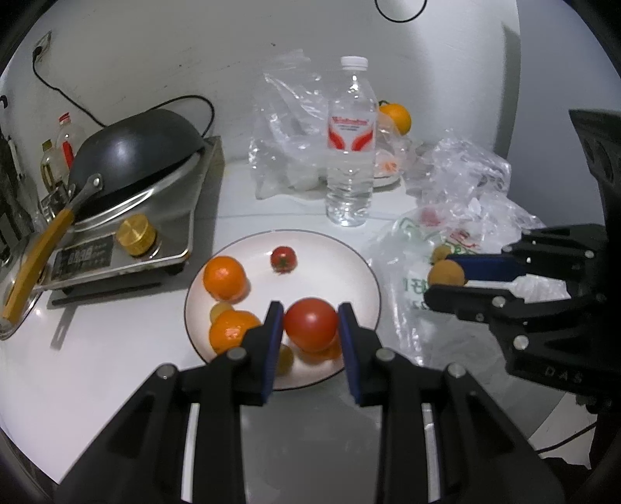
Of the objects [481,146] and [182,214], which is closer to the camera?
[182,214]

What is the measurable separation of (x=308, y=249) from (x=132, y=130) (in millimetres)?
336

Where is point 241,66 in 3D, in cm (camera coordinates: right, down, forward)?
(-16.0, -43.7, 42.1)

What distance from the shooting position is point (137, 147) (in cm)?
26.7

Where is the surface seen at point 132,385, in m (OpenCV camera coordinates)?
(-0.170, 0.131, 0.153)

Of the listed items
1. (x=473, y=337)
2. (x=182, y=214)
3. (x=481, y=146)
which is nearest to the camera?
(x=473, y=337)

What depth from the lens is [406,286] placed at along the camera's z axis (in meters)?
0.246

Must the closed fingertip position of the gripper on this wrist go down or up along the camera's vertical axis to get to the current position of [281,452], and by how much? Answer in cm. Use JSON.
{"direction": "down", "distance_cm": 11.3}

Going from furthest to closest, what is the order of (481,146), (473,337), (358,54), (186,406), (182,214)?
(481,146) > (358,54) > (182,214) > (473,337) > (186,406)

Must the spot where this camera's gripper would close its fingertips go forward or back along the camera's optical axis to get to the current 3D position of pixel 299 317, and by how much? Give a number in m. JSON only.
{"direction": "back", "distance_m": 0.019}

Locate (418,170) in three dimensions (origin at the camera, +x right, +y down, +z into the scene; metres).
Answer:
(0.190, -0.138, 0.365)

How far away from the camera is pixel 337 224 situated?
33.6 cm

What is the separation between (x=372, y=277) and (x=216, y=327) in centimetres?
14.2

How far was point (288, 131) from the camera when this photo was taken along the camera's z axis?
1.068ft

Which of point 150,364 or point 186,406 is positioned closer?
point 186,406

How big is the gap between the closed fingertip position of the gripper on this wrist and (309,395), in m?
0.087

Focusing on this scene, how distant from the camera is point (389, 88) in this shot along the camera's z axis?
1.702 feet

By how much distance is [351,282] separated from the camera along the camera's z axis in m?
0.235

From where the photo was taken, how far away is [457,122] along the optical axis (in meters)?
0.603

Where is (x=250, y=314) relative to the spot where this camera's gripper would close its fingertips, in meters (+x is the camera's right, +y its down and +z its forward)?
(-0.045, 0.015, 0.046)

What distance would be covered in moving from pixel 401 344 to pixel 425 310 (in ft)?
0.172

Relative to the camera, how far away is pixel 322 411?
0.152 m

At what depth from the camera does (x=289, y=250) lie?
252 mm

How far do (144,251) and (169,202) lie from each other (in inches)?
3.24

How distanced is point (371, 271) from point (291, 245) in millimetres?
97

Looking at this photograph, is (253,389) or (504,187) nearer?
(253,389)

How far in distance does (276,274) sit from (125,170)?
274 millimetres
